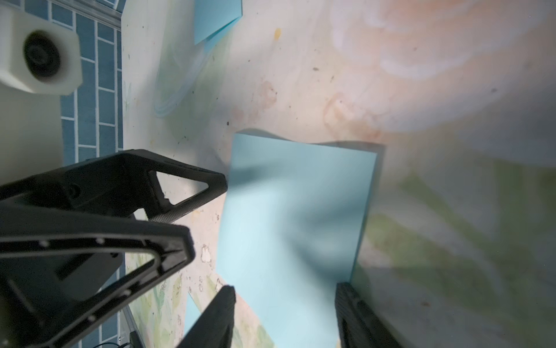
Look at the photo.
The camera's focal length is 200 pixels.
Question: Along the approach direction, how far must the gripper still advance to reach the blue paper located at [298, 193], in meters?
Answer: 0.038 m

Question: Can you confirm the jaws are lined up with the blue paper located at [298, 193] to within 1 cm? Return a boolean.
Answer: false

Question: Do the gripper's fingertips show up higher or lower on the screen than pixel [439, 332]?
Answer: higher

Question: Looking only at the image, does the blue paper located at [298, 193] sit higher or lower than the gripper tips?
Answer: higher

